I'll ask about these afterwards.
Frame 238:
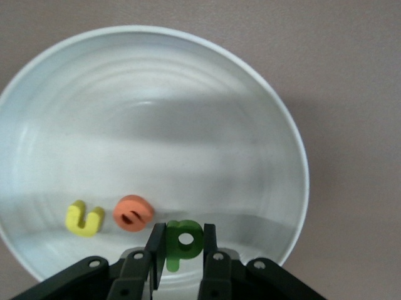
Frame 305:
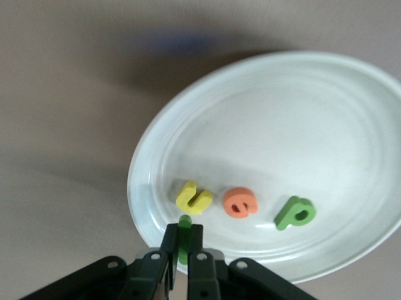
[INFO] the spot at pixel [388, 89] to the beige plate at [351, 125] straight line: 0.033m.
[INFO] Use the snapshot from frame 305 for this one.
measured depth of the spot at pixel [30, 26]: 0.135m.
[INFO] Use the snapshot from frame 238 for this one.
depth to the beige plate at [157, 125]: 0.157m.
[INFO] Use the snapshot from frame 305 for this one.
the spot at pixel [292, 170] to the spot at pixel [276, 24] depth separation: 0.044m.
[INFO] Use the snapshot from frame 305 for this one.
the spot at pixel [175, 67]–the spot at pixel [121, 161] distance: 0.080m.
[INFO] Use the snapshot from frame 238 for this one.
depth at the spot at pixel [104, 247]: 0.182m.
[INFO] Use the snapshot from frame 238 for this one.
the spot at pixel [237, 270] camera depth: 0.114m.
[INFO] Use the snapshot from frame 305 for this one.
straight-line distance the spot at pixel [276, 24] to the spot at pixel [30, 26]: 0.138m.
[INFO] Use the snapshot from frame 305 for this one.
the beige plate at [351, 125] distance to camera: 0.159m.
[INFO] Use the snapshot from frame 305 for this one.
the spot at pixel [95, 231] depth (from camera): 0.215m.
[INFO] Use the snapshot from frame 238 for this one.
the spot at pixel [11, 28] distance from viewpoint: 0.147m.
